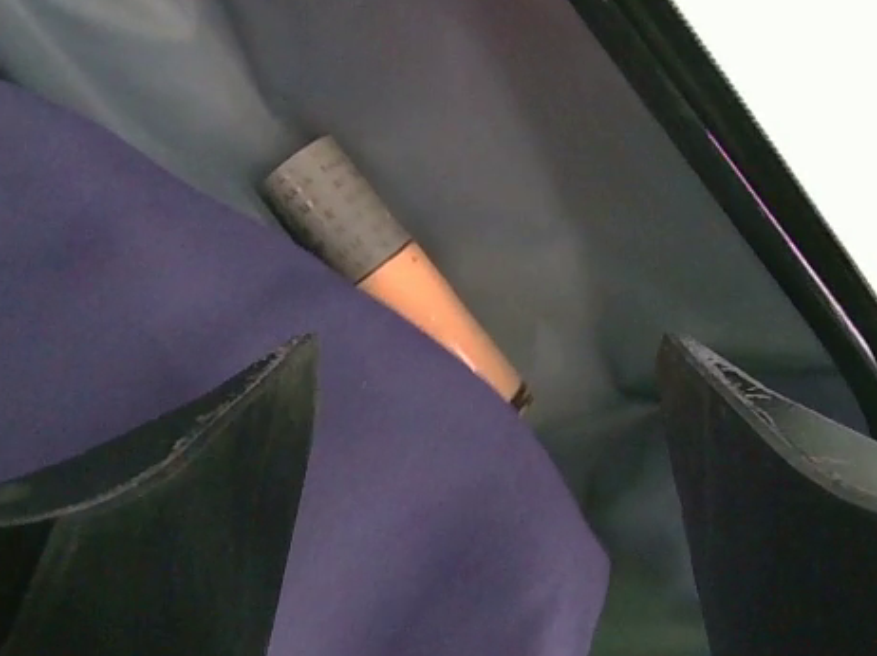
Suppose the gripper slides to the right. Is it moving toward the purple cloth near (111, 366)? (Y/N)
N
To get the grey cap near (378, 258) over to the purple cloth near (111, 366), would it have to go right or left in the image?
left
On screen, must the grey cap near (378, 258) move down or up to reach the purple cloth near (111, 366)?
down
